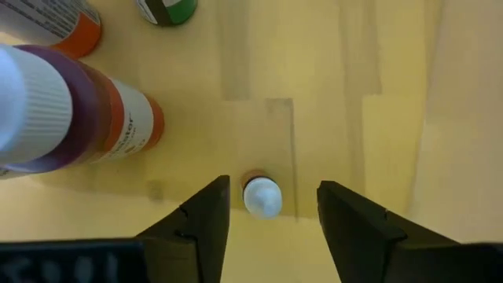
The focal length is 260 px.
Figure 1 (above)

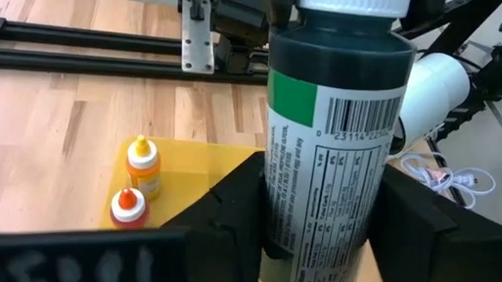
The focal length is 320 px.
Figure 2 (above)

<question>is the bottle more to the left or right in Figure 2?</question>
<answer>left</answer>
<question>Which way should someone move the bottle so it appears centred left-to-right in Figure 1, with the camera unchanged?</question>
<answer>right</answer>
